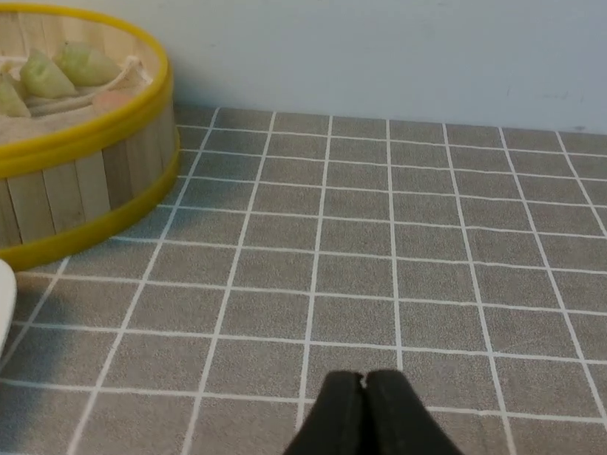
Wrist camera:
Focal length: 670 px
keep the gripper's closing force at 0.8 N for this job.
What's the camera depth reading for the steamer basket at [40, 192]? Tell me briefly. Looks like 34.6 cm.
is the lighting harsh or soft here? soft and fairly even
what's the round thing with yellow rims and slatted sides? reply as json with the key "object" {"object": "steamer basket"}
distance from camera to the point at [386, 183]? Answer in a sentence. The depth is 45.5 cm.
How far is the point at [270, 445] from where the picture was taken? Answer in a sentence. The camera is 27.6 cm from the point at [270, 445].
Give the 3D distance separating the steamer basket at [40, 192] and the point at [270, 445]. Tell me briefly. Just about 17.5 cm.
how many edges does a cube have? a cube has 12 edges.
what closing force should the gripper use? it should use 0.8 N.
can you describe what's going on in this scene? a grey tiled surface with pale grout lines fills most of the view, with a plain light wall behind it. on the left there's a round container with food inside and part of a white object cut off by the edge. the dark tips of the gripper poke in at the bottom.
